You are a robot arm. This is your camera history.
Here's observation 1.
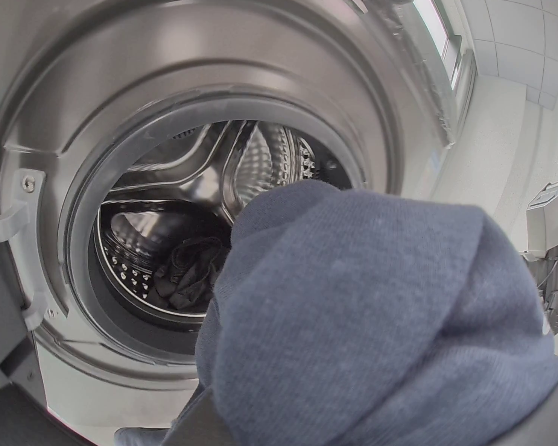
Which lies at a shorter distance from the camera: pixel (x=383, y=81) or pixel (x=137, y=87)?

pixel (x=137, y=87)

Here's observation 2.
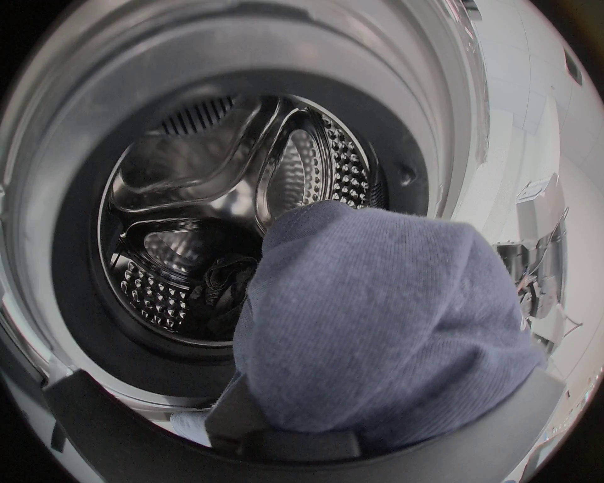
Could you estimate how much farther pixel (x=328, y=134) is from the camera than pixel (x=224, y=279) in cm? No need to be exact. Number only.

6

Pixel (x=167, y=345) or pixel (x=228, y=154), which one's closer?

pixel (x=167, y=345)

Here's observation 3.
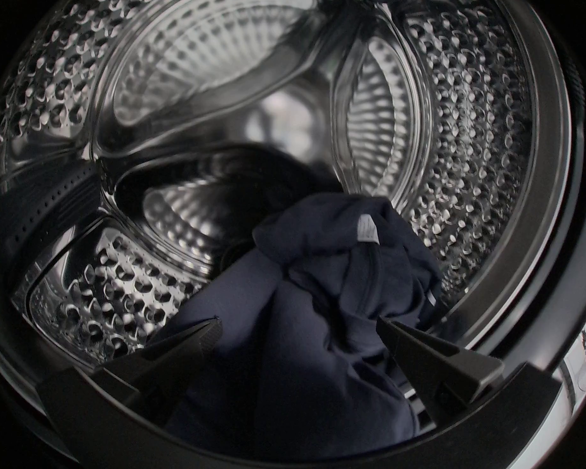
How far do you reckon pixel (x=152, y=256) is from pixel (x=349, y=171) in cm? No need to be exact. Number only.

30

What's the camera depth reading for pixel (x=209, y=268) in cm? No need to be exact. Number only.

26

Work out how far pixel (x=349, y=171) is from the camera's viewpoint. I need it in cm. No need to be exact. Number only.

20

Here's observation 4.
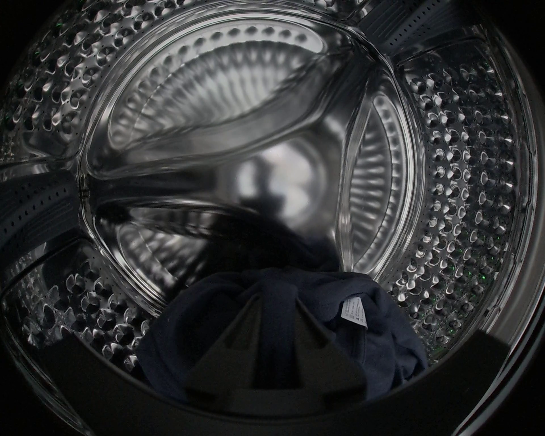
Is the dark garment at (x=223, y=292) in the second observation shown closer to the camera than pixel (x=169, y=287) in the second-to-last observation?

No

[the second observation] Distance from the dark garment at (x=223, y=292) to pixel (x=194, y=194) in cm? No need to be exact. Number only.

18

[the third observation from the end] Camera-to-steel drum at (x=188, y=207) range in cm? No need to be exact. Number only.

27

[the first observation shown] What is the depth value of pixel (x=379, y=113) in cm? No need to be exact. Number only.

17

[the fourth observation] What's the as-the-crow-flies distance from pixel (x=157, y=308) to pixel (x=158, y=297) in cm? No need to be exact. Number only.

3

